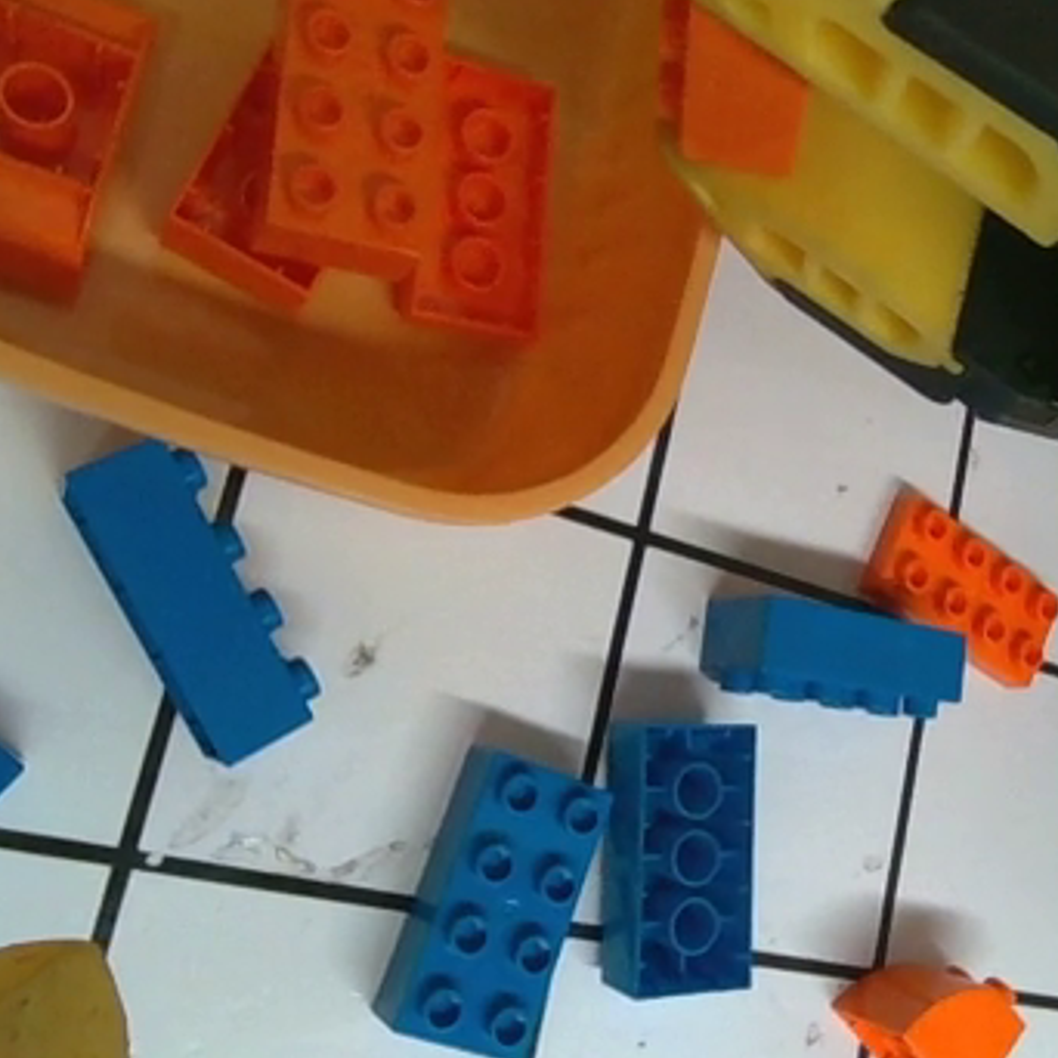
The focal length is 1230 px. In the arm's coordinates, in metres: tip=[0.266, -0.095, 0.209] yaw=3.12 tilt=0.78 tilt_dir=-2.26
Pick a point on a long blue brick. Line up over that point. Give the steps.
Long blue brick: pixel (202, 629)
Going straight down, the gripper lands at: (234, 815)
Gap right in the picture ≈ -0.013 m
Gap up in the picture ≈ 0.039 m
Picture right, in the arm's axes = (cos(yaw), sin(yaw)) = (cos(3.12), sin(3.12)) = (-1.000, 0.022)
Picture up, in the arm's axes = (-sin(yaw), cos(yaw)) = (-0.022, -1.000)
Move = gap right * picture right + gap up * picture up = -0.013 * (-1.000, 0.022) + 0.039 * (-0.022, -1.000) = (0.012, -0.039) m
New position = tip + move = (0.266, -0.095) + (0.012, -0.039) = (0.278, -0.134) m
Length of the move = sqrt(0.012^2 + (-0.039)^2) = 0.041 m
Lined up to begin with (within 0.02 m)? 0.041 >= 0.02, so no
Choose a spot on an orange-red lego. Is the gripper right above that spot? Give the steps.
Orange-red lego: pixel (17, 140)
Going straight down, the gripper lands at: (234, 815)
Gap right in the picture ≈ -0.050 m
Gap up in the picture ≈ 0.132 m
Picture right, in the arm's axes = (cos(yaw), sin(yaw)) = (cos(3.12), sin(3.12)) = (-1.000, 0.022)
Picture up, in the arm's axes = (-sin(yaw), cos(yaw)) = (-0.022, -1.000)
Move = gap right * picture right + gap up * picture up = -0.050 * (-1.000, 0.022) + 0.132 * (-0.022, -1.000) = (0.047, -0.133) m
New position = tip + move = (0.266, -0.095) + (0.047, -0.133) = (0.313, -0.228) m
Length of the move = sqrt(0.047^2 + (-0.133)^2) = 0.141 m
Lined up (within 0.02 m)? 0.141 >= 0.02, so no
